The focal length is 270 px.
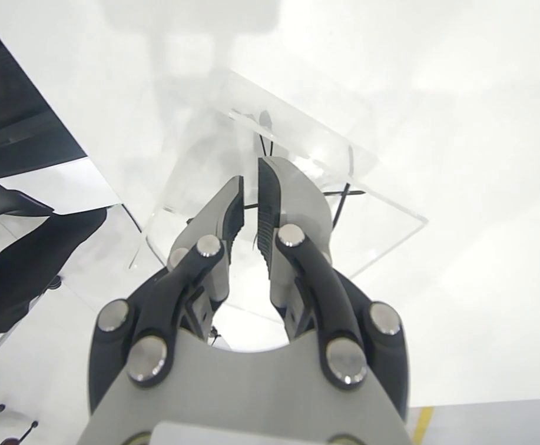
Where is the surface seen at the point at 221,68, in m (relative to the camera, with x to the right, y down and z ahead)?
(-0.021, -0.065, 0.099)

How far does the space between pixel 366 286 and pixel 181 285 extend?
166 mm

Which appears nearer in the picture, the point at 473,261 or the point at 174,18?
the point at 174,18

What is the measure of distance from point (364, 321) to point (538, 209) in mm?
155

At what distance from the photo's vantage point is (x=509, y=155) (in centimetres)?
13.5

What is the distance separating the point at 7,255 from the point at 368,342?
2.744 ft

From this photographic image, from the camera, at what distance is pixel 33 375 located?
1983mm

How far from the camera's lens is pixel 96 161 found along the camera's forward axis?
128 millimetres

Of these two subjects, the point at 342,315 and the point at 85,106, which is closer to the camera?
the point at 342,315

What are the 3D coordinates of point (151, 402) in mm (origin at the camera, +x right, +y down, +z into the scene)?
(-24, 35, 59)

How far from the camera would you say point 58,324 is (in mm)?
1510

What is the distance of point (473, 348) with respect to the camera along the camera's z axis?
0.910 ft

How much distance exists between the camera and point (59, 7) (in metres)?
0.08

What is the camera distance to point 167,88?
0.340 ft

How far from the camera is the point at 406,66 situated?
10.3 centimetres

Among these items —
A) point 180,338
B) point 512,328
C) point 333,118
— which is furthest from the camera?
point 512,328

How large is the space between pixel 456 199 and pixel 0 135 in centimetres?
62.4
